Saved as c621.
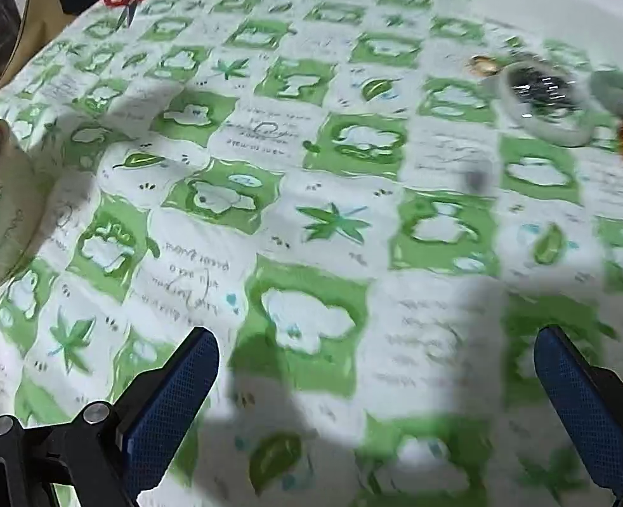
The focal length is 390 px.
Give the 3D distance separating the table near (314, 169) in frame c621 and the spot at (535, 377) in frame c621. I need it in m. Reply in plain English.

distance from the table near (314, 169) in frame c621 to the spot at (535, 377) in frame c621 is roughly 0.127 metres

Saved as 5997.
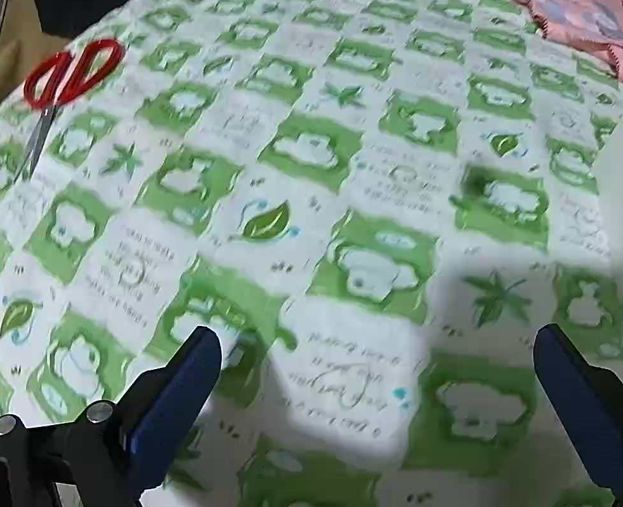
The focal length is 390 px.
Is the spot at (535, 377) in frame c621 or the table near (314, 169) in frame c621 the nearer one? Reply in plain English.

Comparing the spot at (535, 377) in frame c621 and the table near (314, 169) in frame c621, the smaller distance from the camera belongs to the spot at (535, 377) in frame c621.

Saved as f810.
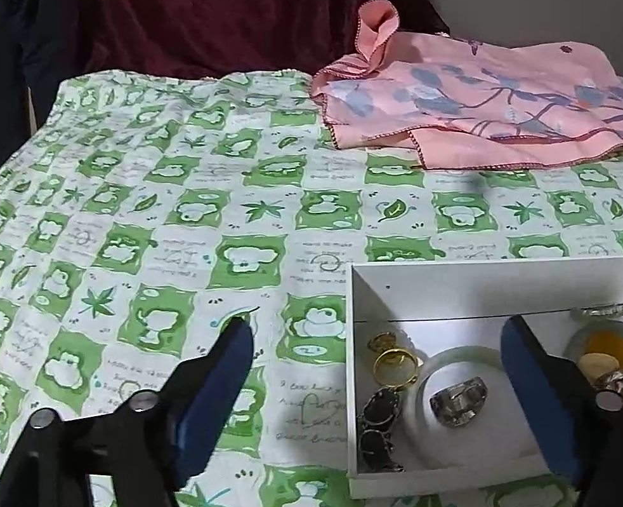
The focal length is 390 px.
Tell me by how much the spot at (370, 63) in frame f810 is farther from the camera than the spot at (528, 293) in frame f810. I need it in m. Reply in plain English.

Along the viewing axis, the spot at (370, 63) in frame f810 lies beyond the spot at (528, 293) in frame f810 by 0.229 metres.

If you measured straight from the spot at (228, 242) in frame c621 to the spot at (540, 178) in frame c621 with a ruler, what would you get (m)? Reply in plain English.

As the crow flies, the spot at (228, 242) in frame c621 to the spot at (540, 178) in frame c621 is 0.146 metres.

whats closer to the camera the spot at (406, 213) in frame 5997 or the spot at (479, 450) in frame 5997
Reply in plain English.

Of the spot at (406, 213) in frame 5997 and the spot at (479, 450) in frame 5997, nearest the camera position is the spot at (479, 450) in frame 5997.

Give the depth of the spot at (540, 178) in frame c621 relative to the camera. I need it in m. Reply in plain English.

Looking through the camera, the spot at (540, 178) in frame c621 is about 0.163 metres away.

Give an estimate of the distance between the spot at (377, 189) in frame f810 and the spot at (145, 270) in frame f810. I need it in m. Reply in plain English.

Going straight from the spot at (377, 189) in frame f810 to the spot at (145, 270) in frame f810 covers 0.171 metres.

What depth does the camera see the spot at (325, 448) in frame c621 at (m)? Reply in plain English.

The photo places the spot at (325, 448) in frame c621 at a depth of 0.114 metres.

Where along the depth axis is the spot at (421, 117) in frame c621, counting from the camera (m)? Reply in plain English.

Looking through the camera, the spot at (421, 117) in frame c621 is about 0.190 metres away.

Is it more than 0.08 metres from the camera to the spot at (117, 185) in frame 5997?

yep

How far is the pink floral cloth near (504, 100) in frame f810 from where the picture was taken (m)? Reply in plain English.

The camera sees the pink floral cloth near (504, 100) in frame f810 at a depth of 0.348 metres.

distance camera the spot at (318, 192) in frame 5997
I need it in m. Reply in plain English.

The depth of the spot at (318, 192) in frame 5997 is 0.168 metres.

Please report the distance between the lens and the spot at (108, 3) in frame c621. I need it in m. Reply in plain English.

Seen from the camera, the spot at (108, 3) in frame c621 lies at a depth of 0.335 metres.

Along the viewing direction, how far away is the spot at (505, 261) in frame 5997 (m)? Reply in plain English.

The distance between the lens and the spot at (505, 261) in frame 5997 is 0.147 metres.

